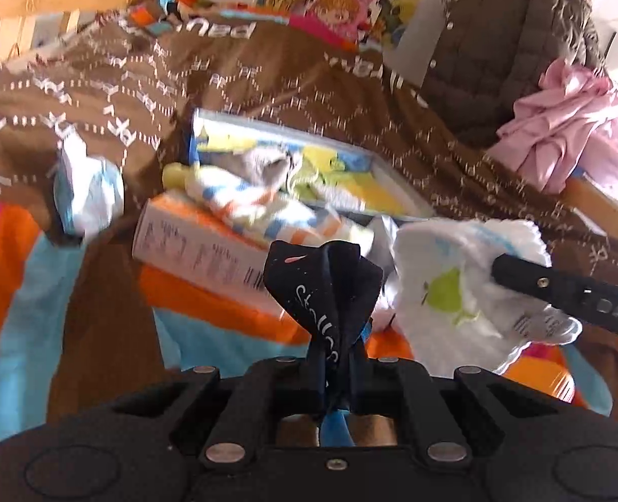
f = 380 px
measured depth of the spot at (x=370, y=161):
0.698 m
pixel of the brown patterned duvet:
(x=281, y=78)
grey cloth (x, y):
(x=267, y=166)
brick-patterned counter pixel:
no brick-patterned counter visible
